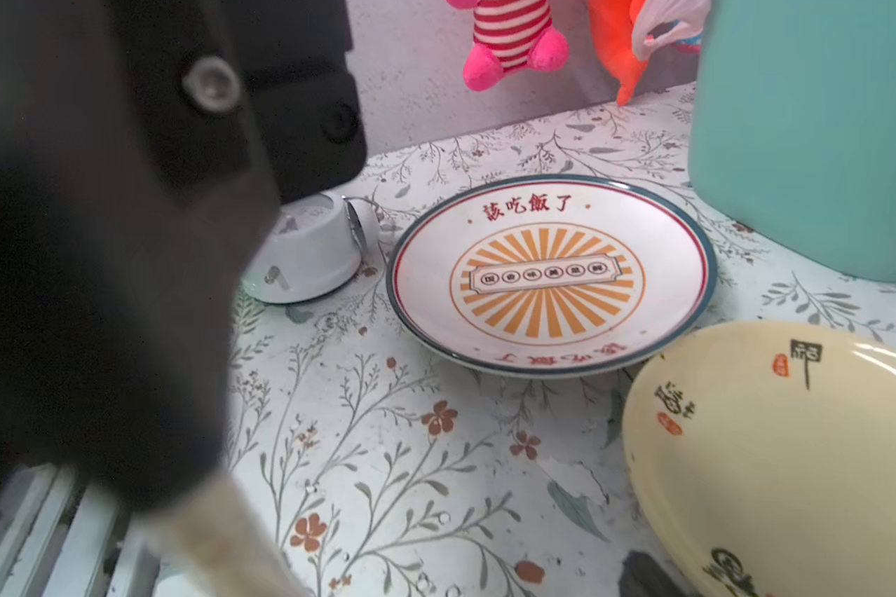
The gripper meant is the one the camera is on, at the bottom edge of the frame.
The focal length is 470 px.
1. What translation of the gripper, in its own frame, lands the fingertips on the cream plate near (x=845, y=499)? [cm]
right 15.3, down 5.7, forward 7.5
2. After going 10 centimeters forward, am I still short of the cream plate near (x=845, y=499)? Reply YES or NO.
NO
